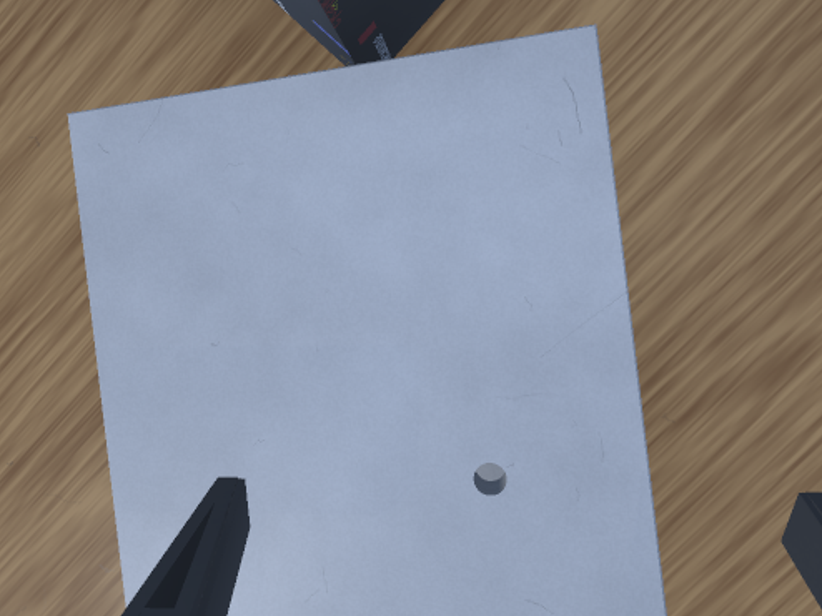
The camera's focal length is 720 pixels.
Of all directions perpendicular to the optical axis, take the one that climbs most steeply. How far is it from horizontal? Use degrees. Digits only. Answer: 6
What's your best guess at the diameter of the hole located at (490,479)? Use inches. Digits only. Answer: 0.3
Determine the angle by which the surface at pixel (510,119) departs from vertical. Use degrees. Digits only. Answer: 90
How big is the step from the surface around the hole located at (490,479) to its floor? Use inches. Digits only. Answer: 0.6
